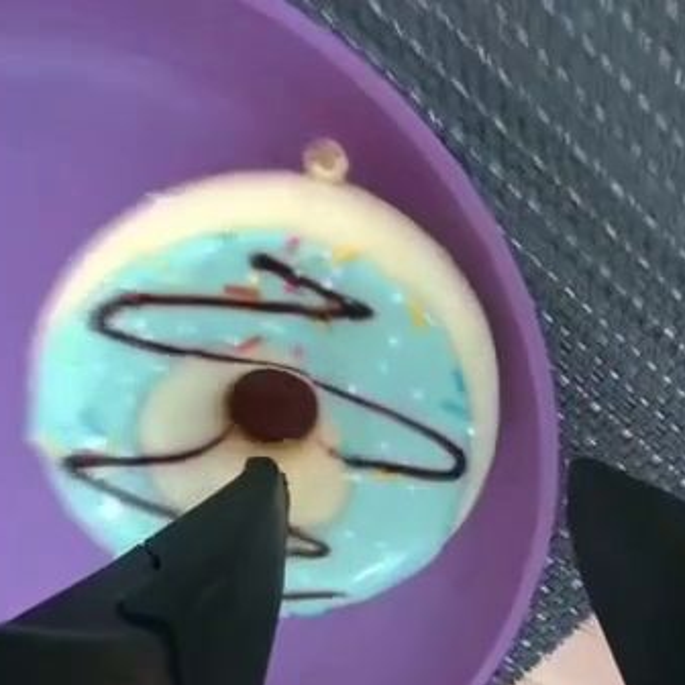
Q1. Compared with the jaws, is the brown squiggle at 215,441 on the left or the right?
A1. Going by the photo, left.

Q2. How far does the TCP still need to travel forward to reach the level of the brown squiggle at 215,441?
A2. 0.8 centimeters.

